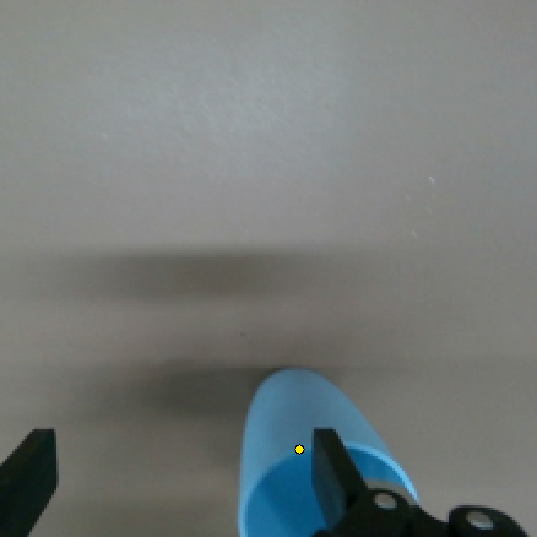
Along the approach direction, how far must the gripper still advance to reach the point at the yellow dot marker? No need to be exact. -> 16 millimeters
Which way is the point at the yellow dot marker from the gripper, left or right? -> Right
